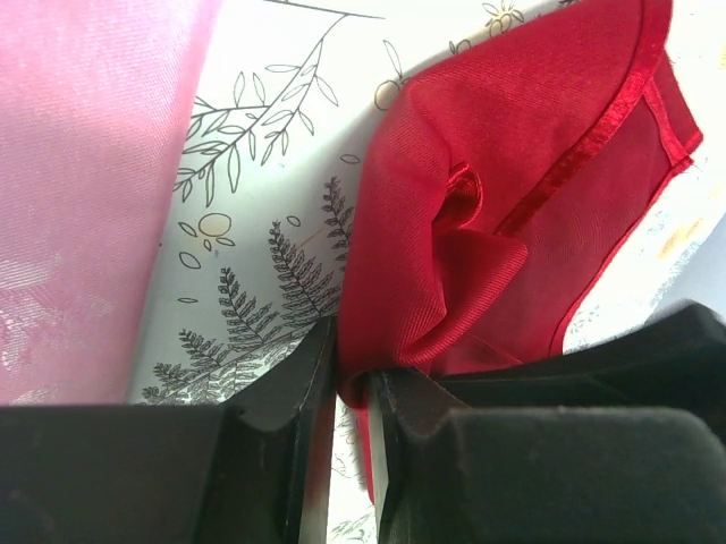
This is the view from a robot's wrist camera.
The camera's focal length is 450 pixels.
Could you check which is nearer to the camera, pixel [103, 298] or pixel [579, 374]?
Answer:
That's pixel [103, 298].
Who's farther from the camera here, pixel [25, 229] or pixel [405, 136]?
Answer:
Pixel [405, 136], I'd say.
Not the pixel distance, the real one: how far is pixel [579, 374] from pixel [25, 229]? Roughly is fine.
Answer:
They're about 17cm apart.
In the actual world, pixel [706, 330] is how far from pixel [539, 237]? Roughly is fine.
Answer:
About 7cm apart.
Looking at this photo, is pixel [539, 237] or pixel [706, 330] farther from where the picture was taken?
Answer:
Pixel [539, 237] is the farther one.
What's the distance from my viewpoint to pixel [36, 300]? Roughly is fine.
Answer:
The depth is 8cm.
